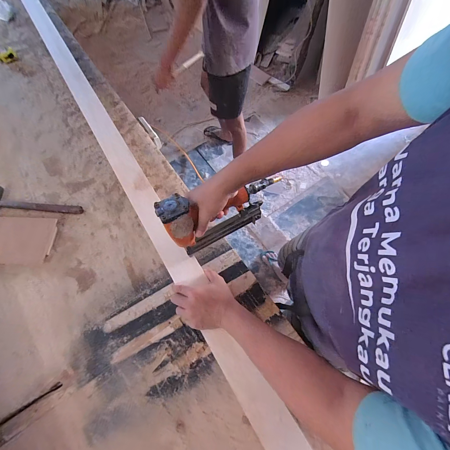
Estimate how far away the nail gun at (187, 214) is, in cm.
50.6
